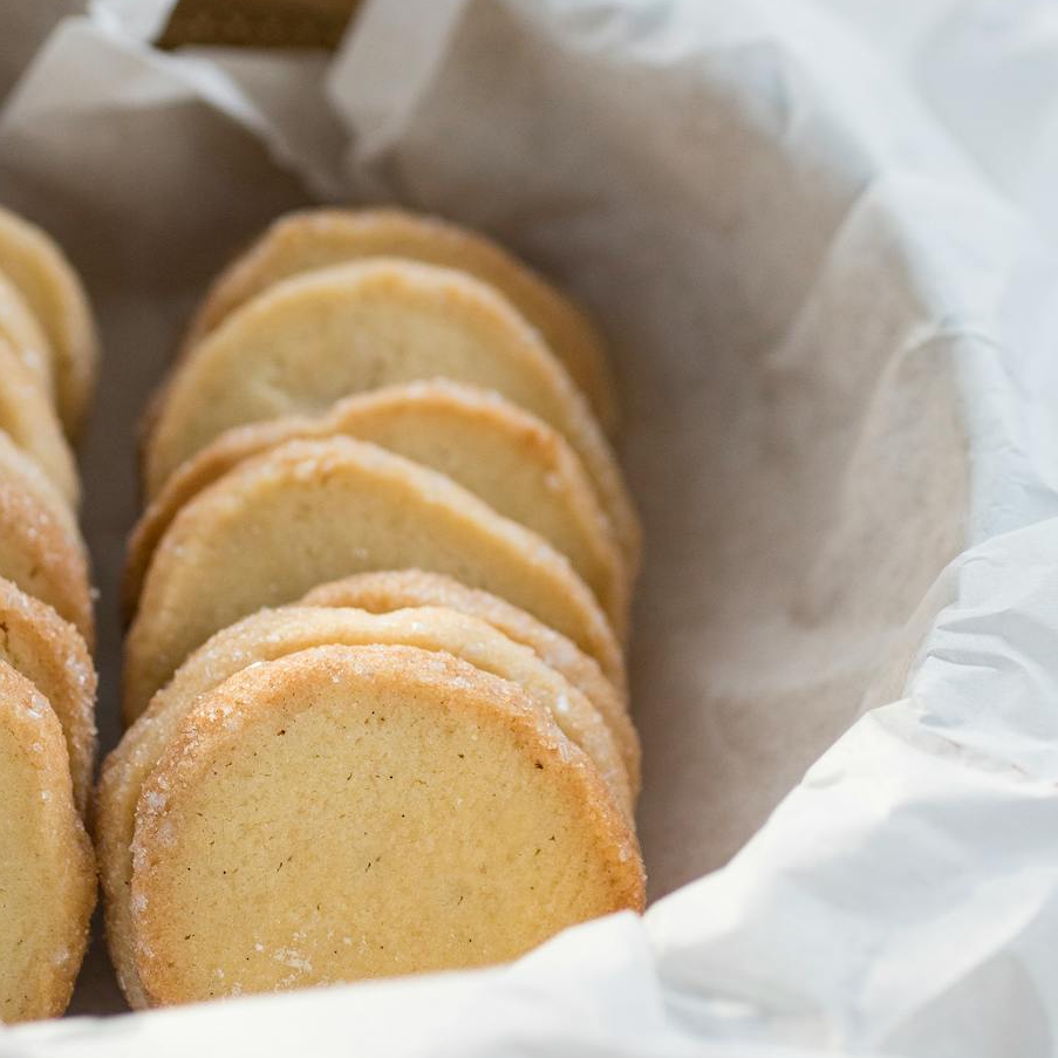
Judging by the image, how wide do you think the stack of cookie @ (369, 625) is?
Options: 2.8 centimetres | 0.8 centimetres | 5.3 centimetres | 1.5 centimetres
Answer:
5.3 centimetres
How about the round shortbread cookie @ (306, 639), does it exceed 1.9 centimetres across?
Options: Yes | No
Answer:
Yes
